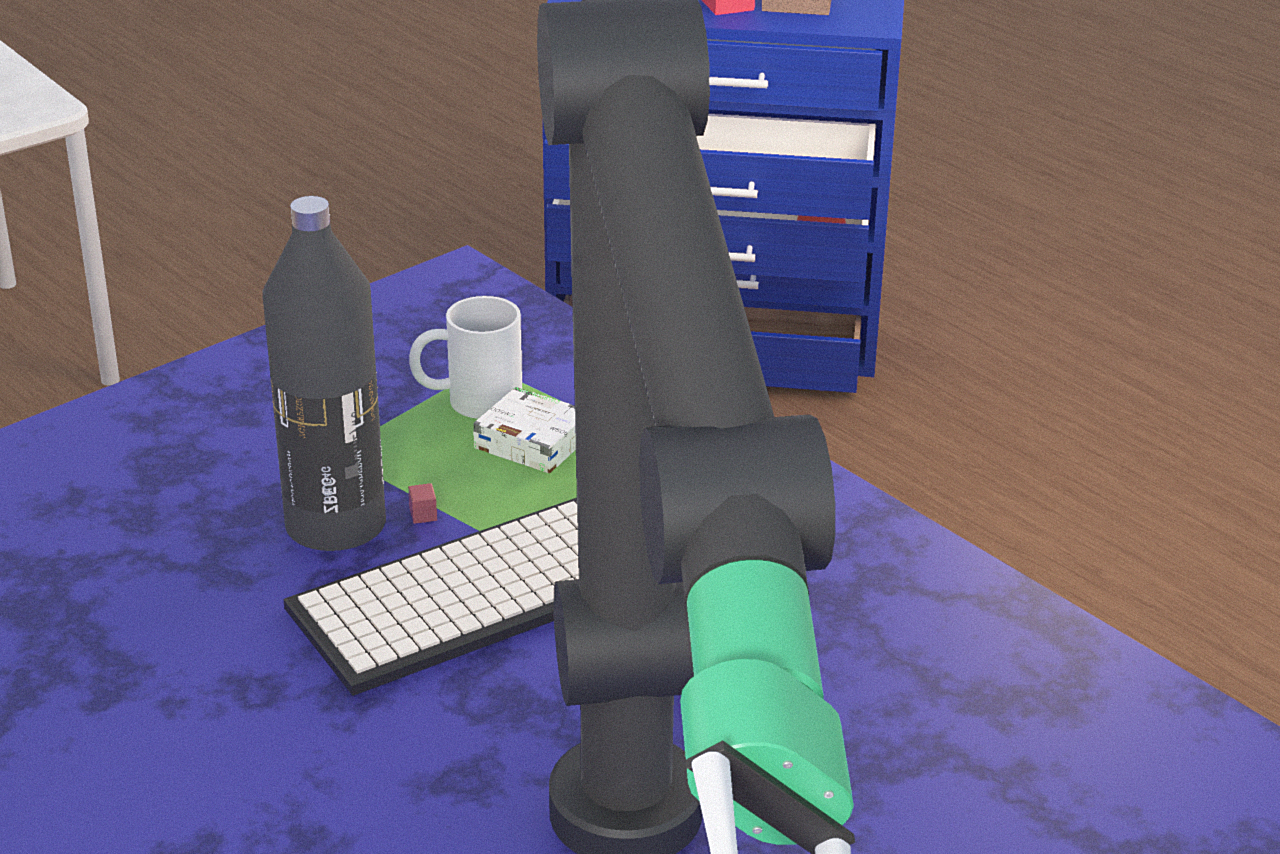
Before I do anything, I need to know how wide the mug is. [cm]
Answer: Approx. 10 centimetres.
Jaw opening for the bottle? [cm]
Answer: Approx. 9 centimetres.
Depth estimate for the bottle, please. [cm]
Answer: Approx. 180 centimetres.
